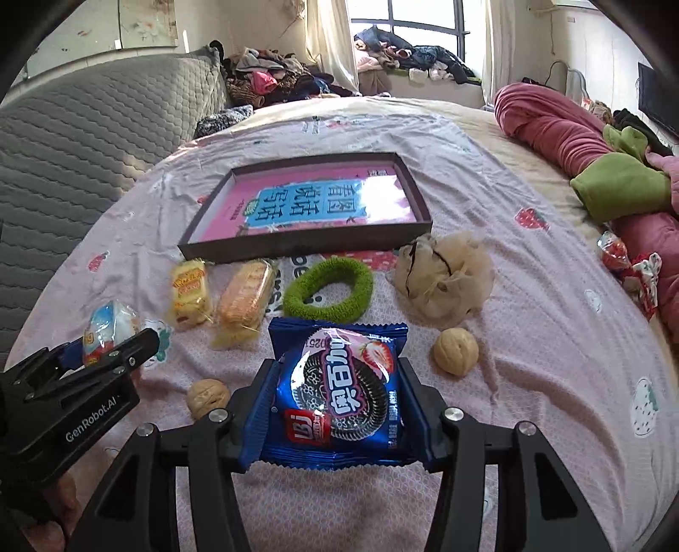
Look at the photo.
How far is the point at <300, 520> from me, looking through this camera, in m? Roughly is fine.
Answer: Its depth is about 0.11 m.
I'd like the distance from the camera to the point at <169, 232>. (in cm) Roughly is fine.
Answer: About 35 cm from the camera.
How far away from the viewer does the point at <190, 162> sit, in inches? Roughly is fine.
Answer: I'd say 22 in.
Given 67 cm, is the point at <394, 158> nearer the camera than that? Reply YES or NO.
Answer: YES.
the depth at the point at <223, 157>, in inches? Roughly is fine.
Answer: 21 in or so.
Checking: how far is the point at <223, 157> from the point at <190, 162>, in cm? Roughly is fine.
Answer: roughly 14 cm
